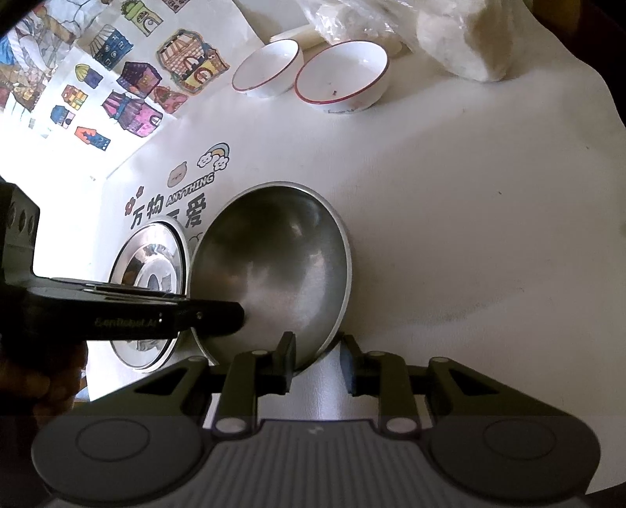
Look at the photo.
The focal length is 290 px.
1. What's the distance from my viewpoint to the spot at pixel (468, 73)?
6.9 in
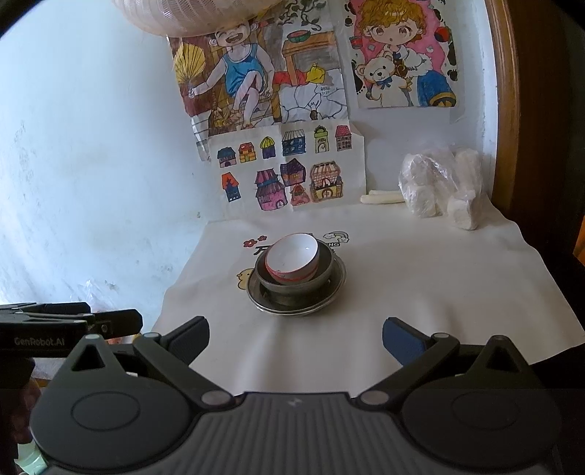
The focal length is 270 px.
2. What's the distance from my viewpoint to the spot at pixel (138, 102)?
21.2 in
